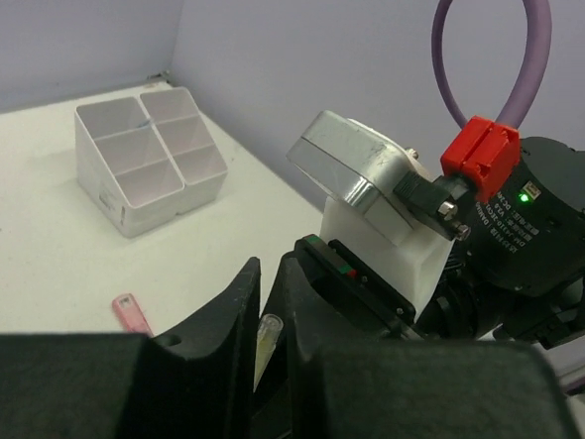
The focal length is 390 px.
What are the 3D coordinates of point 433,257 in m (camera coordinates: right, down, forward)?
(0.049, 0.013, 0.135)

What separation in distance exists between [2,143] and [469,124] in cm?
70.2

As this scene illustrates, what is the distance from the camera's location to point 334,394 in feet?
0.110

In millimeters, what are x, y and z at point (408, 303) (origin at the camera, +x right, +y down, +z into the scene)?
(43, 31, 143)

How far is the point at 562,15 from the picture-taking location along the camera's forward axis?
1.637 ft

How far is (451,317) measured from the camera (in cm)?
18.6

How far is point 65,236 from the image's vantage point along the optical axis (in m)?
0.532

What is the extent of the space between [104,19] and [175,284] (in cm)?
52.3

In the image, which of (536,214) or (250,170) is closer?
(536,214)

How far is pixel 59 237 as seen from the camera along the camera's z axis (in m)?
0.527

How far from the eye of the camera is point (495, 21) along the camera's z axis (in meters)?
0.539

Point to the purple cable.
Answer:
[538, 30]

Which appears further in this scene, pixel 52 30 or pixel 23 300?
pixel 52 30

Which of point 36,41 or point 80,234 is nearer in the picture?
point 80,234

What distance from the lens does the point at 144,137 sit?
584 mm

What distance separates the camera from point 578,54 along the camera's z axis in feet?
1.661

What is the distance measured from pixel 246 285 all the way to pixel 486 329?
152mm

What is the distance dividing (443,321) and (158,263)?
0.462 m
